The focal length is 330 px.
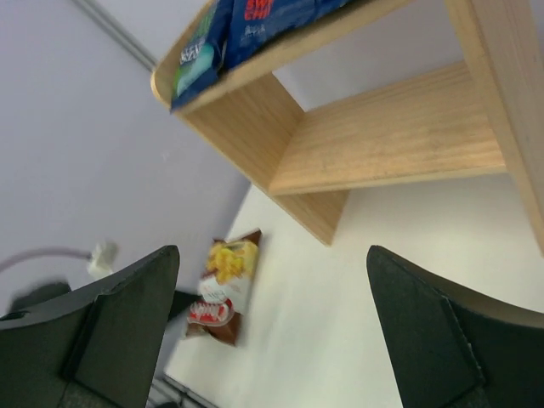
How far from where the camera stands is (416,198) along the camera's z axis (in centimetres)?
64.9

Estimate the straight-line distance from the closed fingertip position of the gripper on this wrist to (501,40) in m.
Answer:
0.292

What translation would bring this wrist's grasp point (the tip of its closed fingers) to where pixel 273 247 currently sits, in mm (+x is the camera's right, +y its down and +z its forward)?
(-4, 83, 703)

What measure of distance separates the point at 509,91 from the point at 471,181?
0.332 m

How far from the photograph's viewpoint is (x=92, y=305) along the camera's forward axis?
0.081 metres

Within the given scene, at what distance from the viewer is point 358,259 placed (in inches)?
25.95

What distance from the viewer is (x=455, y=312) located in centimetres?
7.7

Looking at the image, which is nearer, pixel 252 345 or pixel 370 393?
pixel 370 393

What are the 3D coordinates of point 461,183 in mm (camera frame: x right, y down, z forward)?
(339, -45, 602)

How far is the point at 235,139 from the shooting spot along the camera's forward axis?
564 millimetres

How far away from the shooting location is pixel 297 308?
692 millimetres

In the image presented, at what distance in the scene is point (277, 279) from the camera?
77.8cm

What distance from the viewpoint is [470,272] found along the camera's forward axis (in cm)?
50.8

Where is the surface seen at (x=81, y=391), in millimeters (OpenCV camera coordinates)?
(-45, 42, 75)

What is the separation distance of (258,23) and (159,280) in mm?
322

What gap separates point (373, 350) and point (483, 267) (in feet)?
0.704

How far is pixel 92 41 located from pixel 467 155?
88.9cm

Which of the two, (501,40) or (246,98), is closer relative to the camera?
(501,40)

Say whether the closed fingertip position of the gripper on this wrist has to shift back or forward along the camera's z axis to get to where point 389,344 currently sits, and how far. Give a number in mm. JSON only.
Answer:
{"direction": "back", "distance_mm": 28}

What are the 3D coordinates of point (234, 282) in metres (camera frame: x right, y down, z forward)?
(-0.097, 0.176, 0.781)

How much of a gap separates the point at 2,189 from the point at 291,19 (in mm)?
714

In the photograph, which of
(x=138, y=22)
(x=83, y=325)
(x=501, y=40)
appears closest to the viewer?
(x=83, y=325)

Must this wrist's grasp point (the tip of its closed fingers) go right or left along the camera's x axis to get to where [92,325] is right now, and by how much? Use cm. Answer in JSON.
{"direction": "left", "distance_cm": 4.2}

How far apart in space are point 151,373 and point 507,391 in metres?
0.106

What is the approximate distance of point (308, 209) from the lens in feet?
2.236

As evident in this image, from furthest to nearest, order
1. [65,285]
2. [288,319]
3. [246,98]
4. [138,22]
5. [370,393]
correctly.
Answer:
[138,22], [288,319], [246,98], [370,393], [65,285]

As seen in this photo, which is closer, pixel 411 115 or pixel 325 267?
pixel 411 115
